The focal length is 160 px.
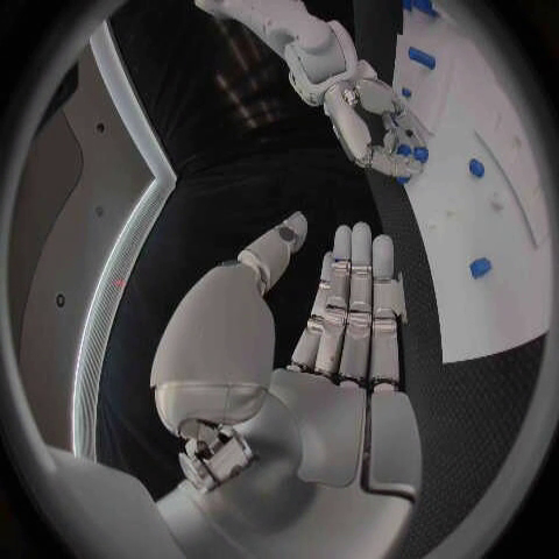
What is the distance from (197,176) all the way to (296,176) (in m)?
1.18

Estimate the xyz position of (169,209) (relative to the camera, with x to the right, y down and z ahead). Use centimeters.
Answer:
(-115.9, -58.7, 133.8)

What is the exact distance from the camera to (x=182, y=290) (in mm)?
827

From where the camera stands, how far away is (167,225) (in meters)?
1.20

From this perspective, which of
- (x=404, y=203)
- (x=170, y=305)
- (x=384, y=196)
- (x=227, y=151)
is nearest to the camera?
(x=404, y=203)

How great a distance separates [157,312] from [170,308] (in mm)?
123

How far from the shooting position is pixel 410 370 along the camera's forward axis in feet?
0.69

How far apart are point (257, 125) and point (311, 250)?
105.7 centimetres

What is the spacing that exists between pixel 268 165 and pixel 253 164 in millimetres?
166

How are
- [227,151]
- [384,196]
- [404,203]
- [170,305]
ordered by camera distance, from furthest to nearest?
[227,151] > [170,305] > [384,196] > [404,203]

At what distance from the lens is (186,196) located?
4.365 feet

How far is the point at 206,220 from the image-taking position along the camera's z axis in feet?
3.44

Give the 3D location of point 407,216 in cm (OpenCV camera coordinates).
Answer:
(25.3, -10.4, 25.1)

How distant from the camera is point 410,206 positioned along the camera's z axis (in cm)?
23.4

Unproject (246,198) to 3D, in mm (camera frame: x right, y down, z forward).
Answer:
(-246, -454, 1036)

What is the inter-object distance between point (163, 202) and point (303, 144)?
153.2 cm

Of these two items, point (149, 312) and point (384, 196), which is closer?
point (384, 196)

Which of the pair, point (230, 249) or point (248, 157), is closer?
point (230, 249)

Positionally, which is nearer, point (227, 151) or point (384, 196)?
point (384, 196)

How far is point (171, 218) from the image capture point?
122.7 cm

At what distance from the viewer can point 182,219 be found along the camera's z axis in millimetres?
1159

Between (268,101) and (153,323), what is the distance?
1.47m

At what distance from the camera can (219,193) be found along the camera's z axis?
116.3 centimetres
